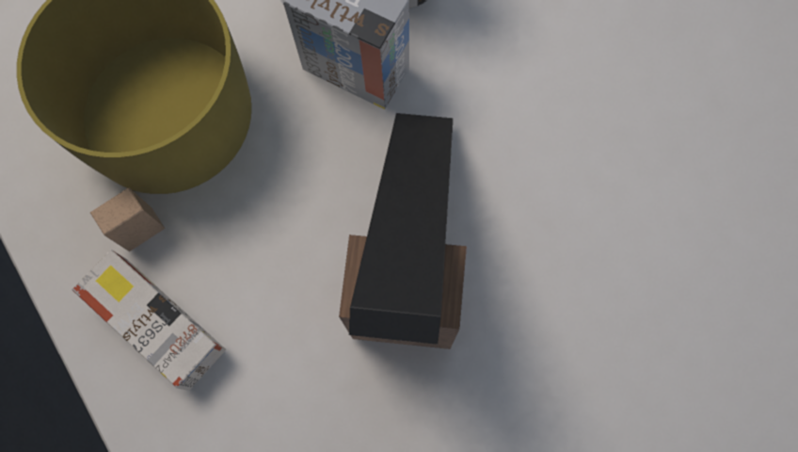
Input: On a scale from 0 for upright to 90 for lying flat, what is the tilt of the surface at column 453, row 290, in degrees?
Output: 90
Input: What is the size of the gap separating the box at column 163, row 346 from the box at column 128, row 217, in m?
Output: 0.006
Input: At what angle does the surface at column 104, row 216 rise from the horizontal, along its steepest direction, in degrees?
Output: 0
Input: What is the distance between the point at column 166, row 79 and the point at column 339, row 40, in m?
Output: 0.172
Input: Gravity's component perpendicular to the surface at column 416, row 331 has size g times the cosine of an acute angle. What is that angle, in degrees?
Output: 46
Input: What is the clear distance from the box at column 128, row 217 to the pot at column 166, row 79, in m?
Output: 0.008
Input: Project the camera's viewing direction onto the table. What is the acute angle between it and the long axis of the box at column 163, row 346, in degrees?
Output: 46
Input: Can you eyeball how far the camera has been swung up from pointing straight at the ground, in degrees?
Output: 15
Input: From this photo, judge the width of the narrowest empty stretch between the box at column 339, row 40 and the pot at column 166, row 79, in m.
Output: 0.042
